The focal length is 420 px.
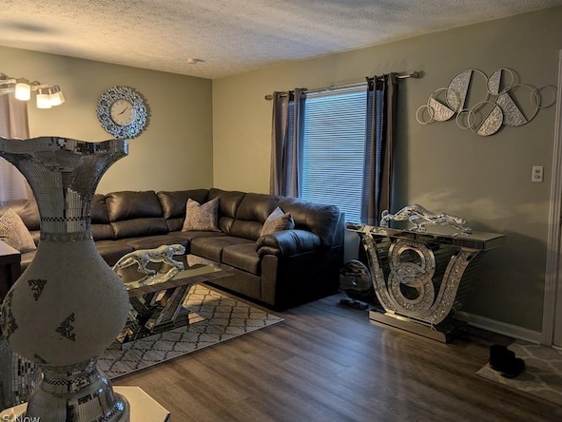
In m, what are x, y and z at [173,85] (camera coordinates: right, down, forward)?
(-1.47, -1.72, 5.73)

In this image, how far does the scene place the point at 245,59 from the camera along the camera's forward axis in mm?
4815

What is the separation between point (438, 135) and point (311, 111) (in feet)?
5.32

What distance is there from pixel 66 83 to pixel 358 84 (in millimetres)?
3298

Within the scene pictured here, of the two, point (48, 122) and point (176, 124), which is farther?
point (176, 124)

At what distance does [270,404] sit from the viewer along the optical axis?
2.36 metres

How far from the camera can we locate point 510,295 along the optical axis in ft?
10.9

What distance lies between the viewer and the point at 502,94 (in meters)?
3.27

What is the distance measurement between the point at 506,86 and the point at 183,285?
2.93 meters

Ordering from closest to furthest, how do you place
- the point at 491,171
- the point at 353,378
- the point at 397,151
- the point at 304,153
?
the point at 353,378 → the point at 491,171 → the point at 397,151 → the point at 304,153

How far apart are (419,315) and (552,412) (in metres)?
1.13

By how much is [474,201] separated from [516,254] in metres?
0.53

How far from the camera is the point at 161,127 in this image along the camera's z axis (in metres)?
5.67

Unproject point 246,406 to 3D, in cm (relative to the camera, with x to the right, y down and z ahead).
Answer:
(-19, 108, 234)

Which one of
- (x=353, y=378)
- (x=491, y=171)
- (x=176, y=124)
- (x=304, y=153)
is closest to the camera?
(x=353, y=378)

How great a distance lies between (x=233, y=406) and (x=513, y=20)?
339 cm

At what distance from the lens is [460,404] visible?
7.75 ft

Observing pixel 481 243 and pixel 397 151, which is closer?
pixel 481 243

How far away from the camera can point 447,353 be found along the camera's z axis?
300 cm

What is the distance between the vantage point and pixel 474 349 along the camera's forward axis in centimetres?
307

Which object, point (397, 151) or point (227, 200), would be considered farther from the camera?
point (227, 200)

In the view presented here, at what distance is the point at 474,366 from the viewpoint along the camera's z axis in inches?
110

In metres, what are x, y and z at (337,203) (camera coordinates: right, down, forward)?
(0.63, -0.08, 4.68)
